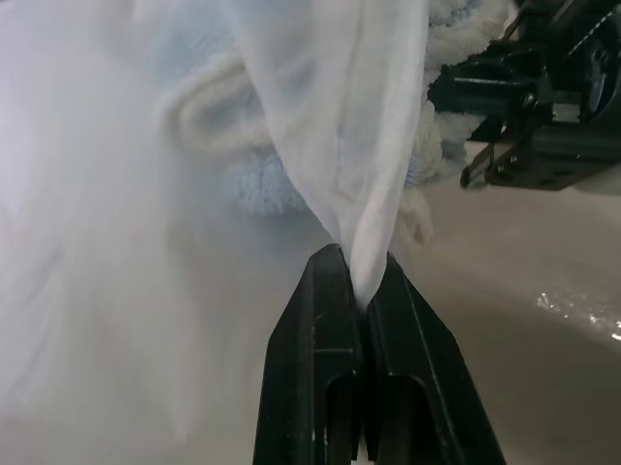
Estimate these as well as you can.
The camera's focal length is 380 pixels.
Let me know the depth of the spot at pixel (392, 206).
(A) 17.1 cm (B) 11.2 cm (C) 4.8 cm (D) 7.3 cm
(D)
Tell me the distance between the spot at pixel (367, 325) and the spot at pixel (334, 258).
1.4 cm.
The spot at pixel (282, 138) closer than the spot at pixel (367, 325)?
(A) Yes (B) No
(B)
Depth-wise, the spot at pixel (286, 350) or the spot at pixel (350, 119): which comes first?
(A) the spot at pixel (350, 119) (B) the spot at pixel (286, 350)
(B)
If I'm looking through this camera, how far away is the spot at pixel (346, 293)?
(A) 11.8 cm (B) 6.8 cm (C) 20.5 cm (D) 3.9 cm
(B)
